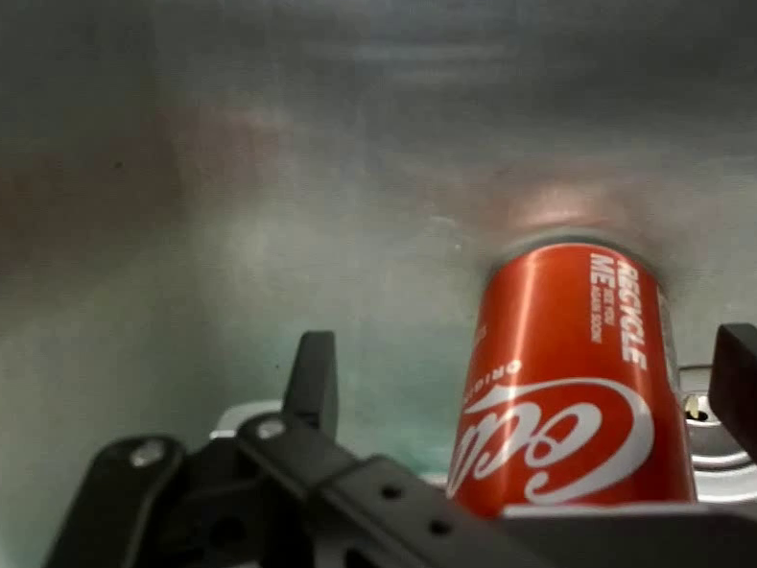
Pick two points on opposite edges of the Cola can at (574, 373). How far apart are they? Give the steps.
Actual size ≈ 5.2 cm
Edge pixels: (467, 383), (673, 365)
Size in the image = √((673 - 467)² + (383 - 365)²) = 207 px
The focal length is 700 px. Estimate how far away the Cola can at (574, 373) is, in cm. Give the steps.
Depth = focal length · actual size / size in the image = 700 · 5.2 / 207 = 17.6 cm
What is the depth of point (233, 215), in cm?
21.0
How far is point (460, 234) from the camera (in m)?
0.21
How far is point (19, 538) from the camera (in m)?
0.15
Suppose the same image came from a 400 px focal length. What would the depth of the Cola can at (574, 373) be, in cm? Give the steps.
Depth = focal length · actual size / size in the image = 400 · 5.2 / 207 = 10.0 cm
